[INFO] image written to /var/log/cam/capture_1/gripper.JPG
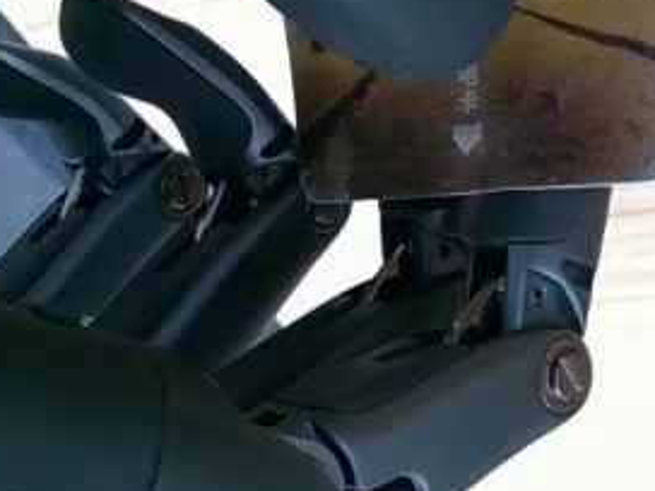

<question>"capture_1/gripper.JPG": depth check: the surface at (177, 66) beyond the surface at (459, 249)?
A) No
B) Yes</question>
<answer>B</answer>
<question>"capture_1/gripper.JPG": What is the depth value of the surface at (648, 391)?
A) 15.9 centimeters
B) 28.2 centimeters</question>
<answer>B</answer>
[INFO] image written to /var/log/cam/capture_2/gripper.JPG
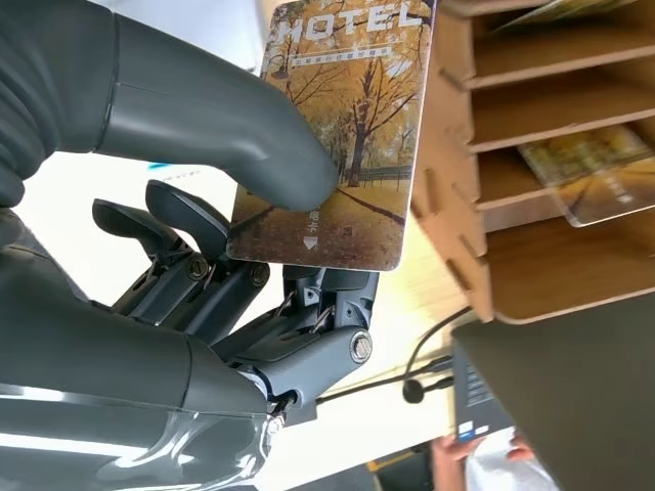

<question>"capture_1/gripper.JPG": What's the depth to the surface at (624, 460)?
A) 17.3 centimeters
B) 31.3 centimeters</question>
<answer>B</answer>
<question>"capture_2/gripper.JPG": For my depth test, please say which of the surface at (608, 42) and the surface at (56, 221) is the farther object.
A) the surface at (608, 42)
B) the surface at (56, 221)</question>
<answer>B</answer>
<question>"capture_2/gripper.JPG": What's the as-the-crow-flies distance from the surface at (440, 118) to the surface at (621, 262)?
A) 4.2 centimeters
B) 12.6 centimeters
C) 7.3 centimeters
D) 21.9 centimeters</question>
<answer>B</answer>
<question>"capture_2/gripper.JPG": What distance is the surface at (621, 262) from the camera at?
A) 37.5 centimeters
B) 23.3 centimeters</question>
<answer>B</answer>
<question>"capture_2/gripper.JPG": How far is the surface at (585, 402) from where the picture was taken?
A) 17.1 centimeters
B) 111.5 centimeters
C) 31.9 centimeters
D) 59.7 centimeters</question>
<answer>C</answer>
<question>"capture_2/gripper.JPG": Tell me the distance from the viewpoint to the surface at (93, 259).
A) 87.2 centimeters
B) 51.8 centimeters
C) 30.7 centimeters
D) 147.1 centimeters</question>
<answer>C</answer>
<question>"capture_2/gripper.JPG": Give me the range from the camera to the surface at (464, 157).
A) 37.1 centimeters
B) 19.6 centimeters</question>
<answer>B</answer>
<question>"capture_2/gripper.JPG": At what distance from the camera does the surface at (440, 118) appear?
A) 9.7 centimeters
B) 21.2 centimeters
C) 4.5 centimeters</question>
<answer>B</answer>
